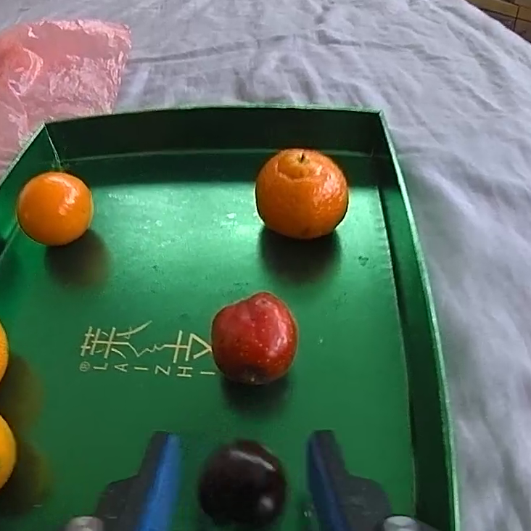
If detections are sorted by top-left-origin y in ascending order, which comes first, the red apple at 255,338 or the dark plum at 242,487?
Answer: the red apple
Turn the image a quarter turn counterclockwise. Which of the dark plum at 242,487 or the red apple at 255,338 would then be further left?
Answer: the red apple
